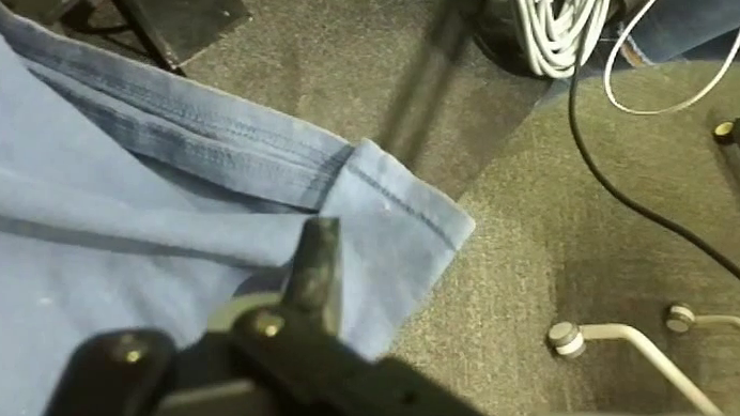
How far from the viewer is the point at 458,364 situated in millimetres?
1474

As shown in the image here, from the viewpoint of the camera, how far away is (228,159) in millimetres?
329

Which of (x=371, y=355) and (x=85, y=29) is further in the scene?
(x=371, y=355)

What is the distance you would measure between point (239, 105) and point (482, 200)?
4.225ft

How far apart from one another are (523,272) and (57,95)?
142.3 cm

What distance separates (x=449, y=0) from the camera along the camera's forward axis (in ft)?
1.45

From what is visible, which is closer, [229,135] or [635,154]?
[229,135]

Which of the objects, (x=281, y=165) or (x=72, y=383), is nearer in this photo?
(x=72, y=383)

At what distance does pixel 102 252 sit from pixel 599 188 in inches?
67.15

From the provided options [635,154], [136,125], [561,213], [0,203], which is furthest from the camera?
[635,154]

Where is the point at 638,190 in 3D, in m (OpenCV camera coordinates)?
(0.688, -0.044, 1.988)

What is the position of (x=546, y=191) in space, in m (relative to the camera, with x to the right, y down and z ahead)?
(0.393, -0.036, 1.732)

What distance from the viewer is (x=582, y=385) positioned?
170.0 centimetres

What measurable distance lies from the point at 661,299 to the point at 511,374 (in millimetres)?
614

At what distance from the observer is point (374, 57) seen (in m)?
0.40

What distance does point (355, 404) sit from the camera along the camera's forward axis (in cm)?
9.3

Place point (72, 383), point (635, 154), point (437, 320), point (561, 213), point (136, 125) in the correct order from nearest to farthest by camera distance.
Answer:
point (72, 383) → point (136, 125) → point (437, 320) → point (561, 213) → point (635, 154)

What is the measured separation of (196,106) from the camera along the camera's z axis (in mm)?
320

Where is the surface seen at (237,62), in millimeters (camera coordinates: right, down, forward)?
(-58, -64, 343)

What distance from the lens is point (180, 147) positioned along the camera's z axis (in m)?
0.32

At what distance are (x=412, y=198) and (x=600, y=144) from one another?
1631mm

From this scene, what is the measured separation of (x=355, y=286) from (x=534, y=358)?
4.361 feet

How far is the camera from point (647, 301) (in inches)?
75.99
